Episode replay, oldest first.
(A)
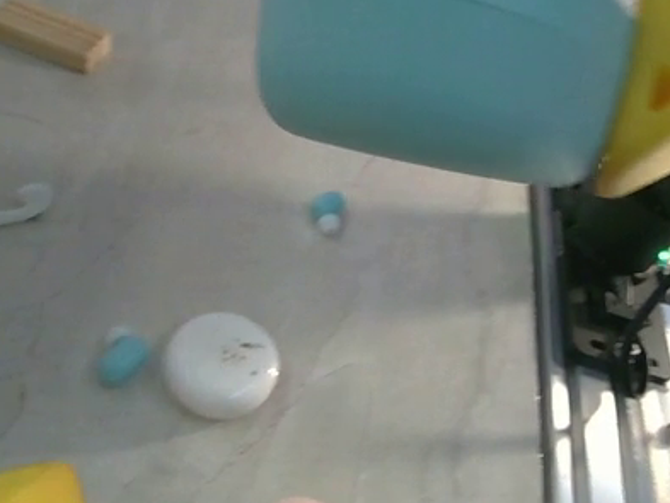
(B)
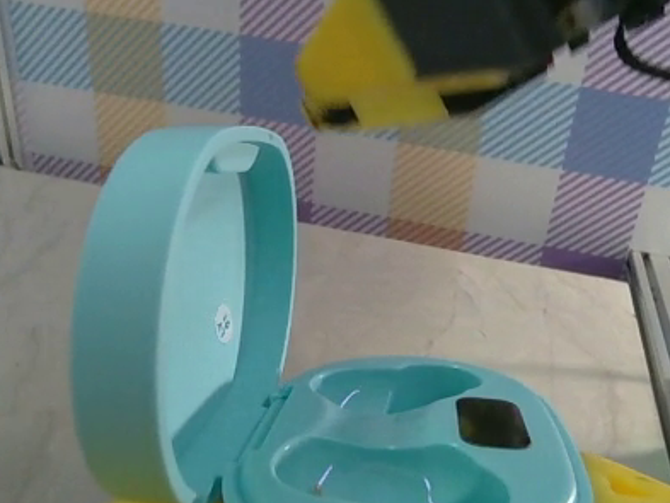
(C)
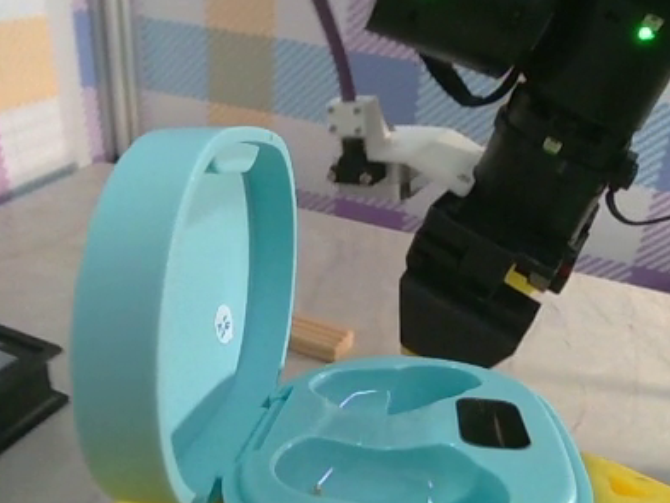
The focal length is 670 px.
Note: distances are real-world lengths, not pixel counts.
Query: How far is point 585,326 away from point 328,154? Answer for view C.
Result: Looks like 37.3 cm.
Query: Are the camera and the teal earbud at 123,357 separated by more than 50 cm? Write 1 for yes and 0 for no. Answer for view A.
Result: 0
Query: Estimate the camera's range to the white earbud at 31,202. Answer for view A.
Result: Its depth is about 33.9 cm.
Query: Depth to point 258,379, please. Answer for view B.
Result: Roughly 9.9 cm from the viewpoint.
